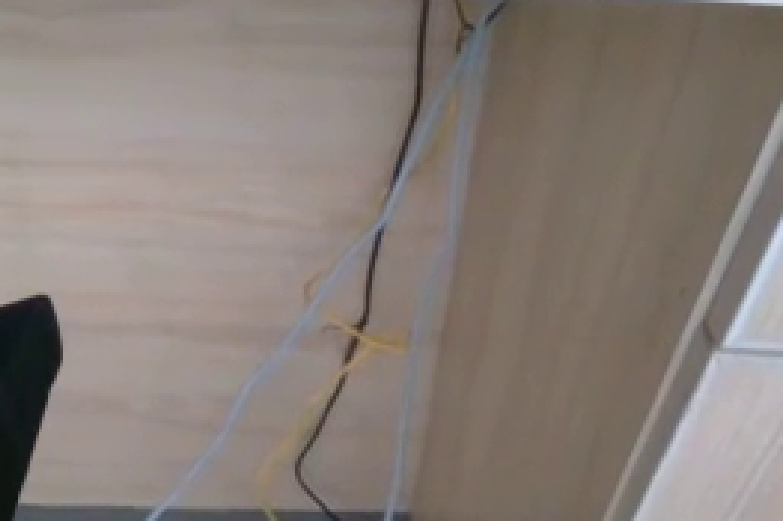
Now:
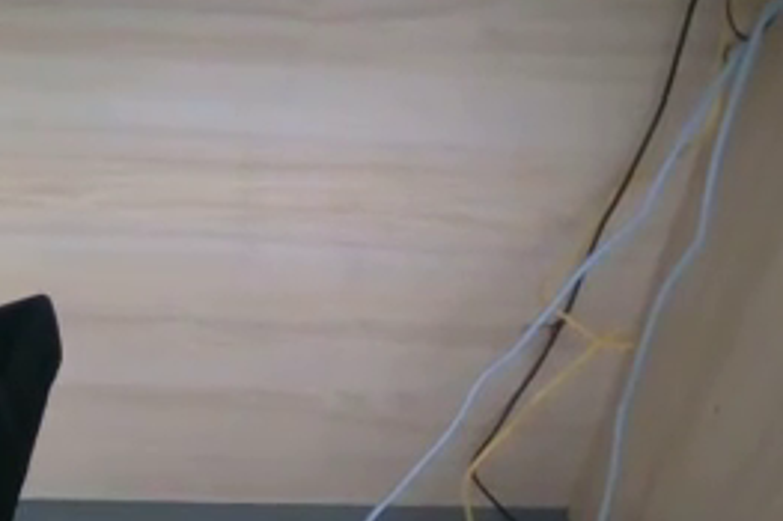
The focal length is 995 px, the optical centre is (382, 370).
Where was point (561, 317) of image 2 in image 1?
[359, 315]
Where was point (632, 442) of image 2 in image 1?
[433, 448]
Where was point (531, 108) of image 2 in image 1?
[284, 103]
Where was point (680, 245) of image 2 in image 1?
[456, 245]
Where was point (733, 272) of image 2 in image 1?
[483, 273]
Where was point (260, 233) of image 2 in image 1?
[32, 231]
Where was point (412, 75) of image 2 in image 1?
[153, 69]
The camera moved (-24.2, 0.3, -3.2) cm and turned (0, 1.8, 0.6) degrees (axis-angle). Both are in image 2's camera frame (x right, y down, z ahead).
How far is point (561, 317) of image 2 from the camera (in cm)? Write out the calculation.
In image 1: (359, 315)
Lens distortion: small
With the camera's turn undone = (359, 315) rotated by (0, -1.8, -0.6) degrees = (327, 315)
Disparity in x = 327 - 561 = -234 px
Pixels from centre = 327 - 382 = -55 px
Depth = (focal length * move right - pixels from centre * move ahead) / disparity = (995 * (-24.2) - (-55) * (-3.2)) / (-234) = (-24079 - 176) / (-234) = -24255 / (-234) = 103.7 cm
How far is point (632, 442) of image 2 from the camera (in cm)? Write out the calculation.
In image 1: (433, 448)
Lens distortion: small
With the camera's turn undone = (433, 448) rotated by (0, -1.8, -0.6) degrees = (403, 448)
Disparity in x = 403 - 632 = -229 px
Pixels from centre = 403 - 382 = 21 px
Depth = (focal length * move right - pixels from centre * move ahead) / disparity = (995 * (-24.2) - 21 * (-3.2)) / (-229) = (-24079 - (-67.2)) / (-229) = -24011.8 / (-229) = 104.9 cm
